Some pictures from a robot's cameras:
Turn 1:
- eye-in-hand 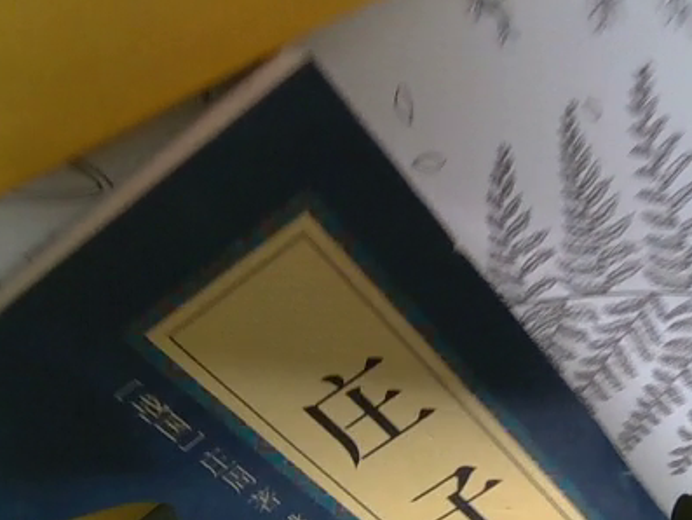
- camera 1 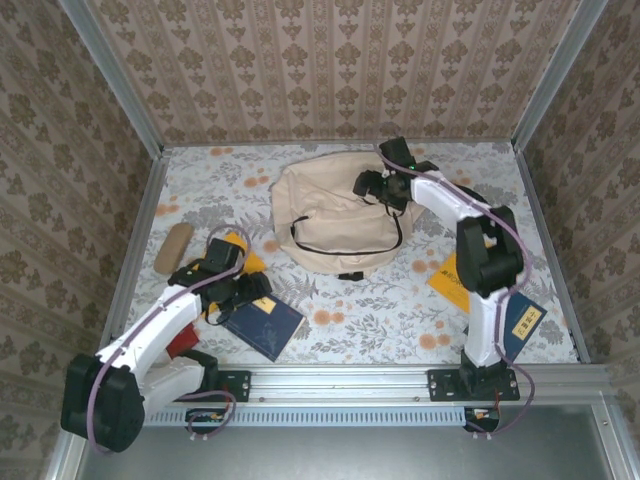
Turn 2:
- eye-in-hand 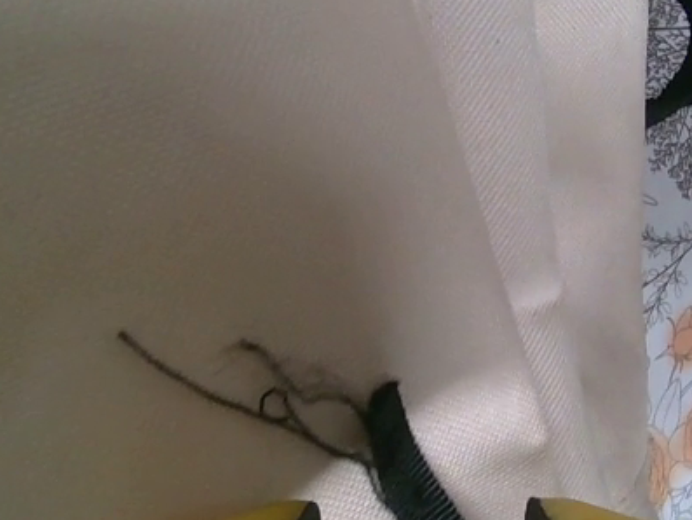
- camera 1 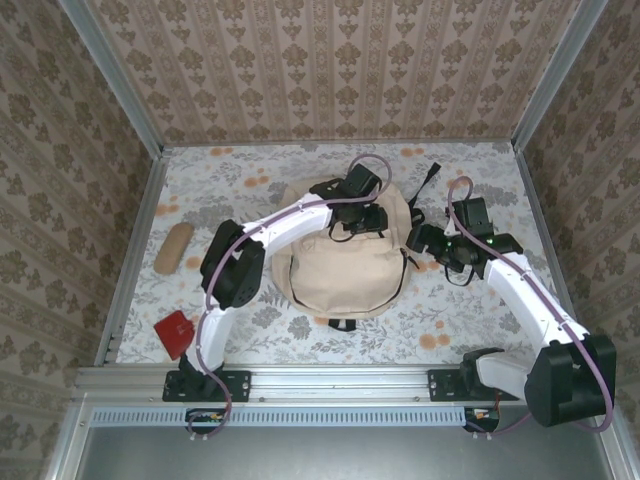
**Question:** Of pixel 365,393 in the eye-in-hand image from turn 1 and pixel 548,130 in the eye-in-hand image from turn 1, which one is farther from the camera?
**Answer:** It's pixel 548,130 in the eye-in-hand image from turn 1.

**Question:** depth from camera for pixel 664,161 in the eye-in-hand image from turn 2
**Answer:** 0.218 m.

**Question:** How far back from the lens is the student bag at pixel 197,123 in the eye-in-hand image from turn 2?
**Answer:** That's 0.096 m.

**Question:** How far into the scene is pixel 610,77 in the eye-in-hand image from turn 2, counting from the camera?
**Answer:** The camera is 0.154 m from pixel 610,77 in the eye-in-hand image from turn 2.

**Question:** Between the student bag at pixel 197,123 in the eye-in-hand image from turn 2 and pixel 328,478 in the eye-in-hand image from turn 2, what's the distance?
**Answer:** About 0.057 m, straight-line.

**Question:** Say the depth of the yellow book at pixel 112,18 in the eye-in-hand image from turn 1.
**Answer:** Somewhere near 0.104 m.

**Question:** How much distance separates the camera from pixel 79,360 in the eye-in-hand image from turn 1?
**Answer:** Roughly 0.102 m from the viewpoint.

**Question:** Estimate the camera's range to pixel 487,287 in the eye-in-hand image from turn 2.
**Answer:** Roughly 0.120 m from the viewpoint.

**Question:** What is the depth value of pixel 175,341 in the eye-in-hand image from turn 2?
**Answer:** Looks like 0.098 m.

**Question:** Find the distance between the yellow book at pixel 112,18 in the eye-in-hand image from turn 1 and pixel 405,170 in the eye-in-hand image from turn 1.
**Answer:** About 0.058 m, straight-line.

